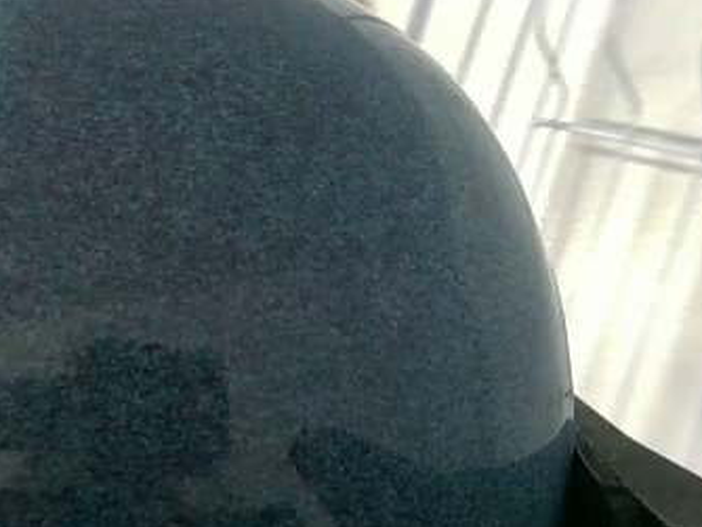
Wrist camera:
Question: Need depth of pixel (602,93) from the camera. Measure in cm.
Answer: ~35.9 centimetres

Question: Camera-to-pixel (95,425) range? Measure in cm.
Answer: ~6.6 centimetres

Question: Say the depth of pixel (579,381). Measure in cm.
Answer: ~34.5 centimetres

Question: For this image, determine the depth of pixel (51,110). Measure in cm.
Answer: ~7.3 centimetres

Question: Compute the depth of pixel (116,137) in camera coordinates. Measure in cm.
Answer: ~7.4 centimetres

